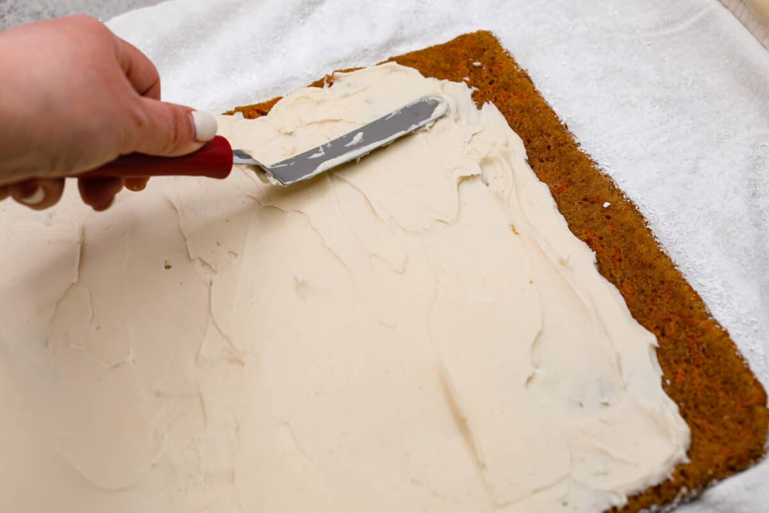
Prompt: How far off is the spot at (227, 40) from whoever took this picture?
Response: 57.5 cm

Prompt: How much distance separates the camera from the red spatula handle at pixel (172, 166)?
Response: 37.2 cm

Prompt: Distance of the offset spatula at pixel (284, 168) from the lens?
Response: 44.2 cm

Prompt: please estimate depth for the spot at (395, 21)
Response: 57.6 cm

